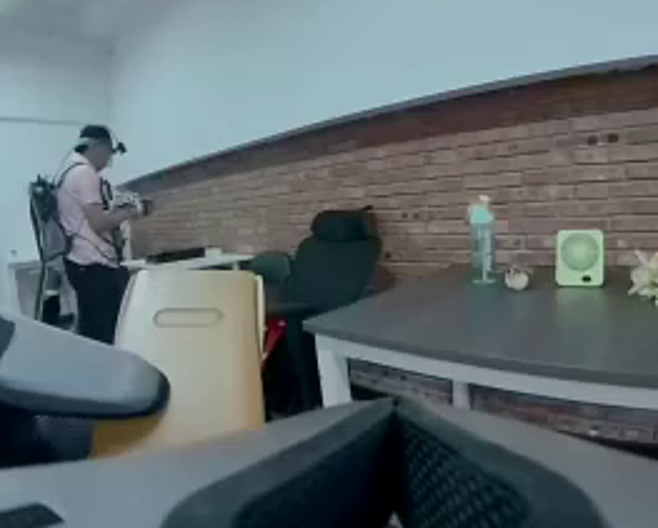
(1) Range to pixel <501, 33>?
Solution: 3.5 feet
(2) How far away from the viewer does pixel <526, 301> sit?
Solution: 2.8 feet
(3) How far does pixel <444, 221> lie from the point of view of this shot?
Solution: 4.9 feet
(4) How far do you reckon pixel <193, 198> is from pixel <163, 183>?
Solution: 2.1 feet
(5) Estimate the distance between the camera and pixel <308, 346>.
Solution: 4.2 feet
(6) depth from camera for pixel <494, 256>
Solution: 3.6 feet
(7) Camera-to-pixel <163, 183> range?
Solution: 11.1 feet
(8) Give me the range from the camera to pixel <193, 198>.
Solution: 9.8 feet
